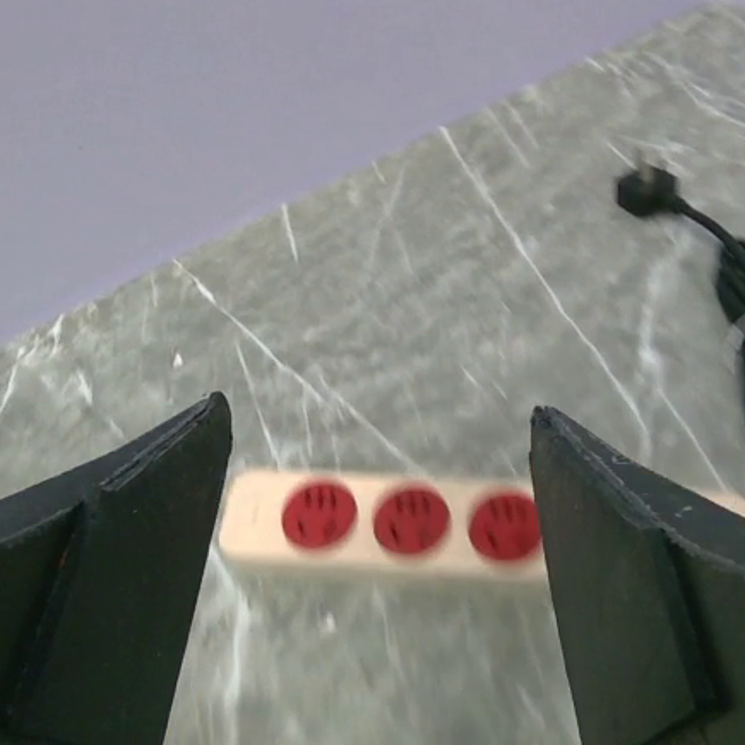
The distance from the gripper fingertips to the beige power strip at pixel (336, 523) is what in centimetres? 19
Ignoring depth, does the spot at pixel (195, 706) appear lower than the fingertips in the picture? yes
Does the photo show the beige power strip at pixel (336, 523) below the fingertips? yes
